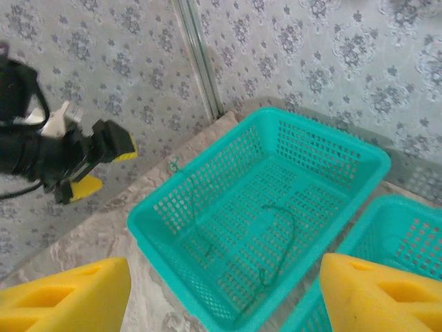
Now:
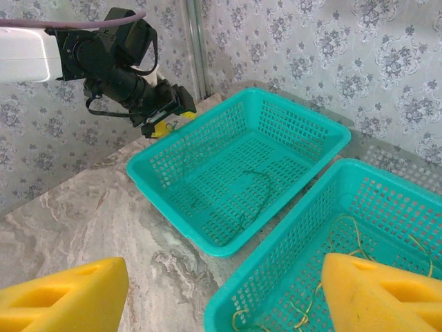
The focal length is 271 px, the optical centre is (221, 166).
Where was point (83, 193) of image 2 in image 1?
[93, 242]
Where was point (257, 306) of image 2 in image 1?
out of view
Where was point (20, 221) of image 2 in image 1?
[31, 278]
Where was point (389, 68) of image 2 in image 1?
[436, 76]
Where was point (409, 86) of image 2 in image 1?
out of view
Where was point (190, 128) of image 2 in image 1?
[197, 165]
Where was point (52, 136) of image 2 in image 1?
hidden
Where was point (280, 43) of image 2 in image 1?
[291, 55]
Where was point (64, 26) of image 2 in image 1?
moved
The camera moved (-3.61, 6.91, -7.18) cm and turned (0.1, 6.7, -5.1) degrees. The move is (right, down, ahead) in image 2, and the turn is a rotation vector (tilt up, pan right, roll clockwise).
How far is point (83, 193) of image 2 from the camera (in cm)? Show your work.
In image 1: (93, 242)
Lens distortion: small
Corrected for the turn = (93, 242) rotated by (-0.1, -6.7, 5.1) degrees = (45, 234)
Parallax in y = 234 - 193 = 41 px
Pixels from centre = 234 - 166 = 68 px
Depth = (focal length * move down - pixels from centre * move ahead) / parallax = (271 * 6.91 - 68 * (-7.18)) / 41 = (1872.61 - (-488.24)) / 41 = 2360.85 / 41 = 57.6 cm
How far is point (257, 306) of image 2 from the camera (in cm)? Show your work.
In image 1: out of view, so can't triangulate
Depth by eye: about 38.3 cm
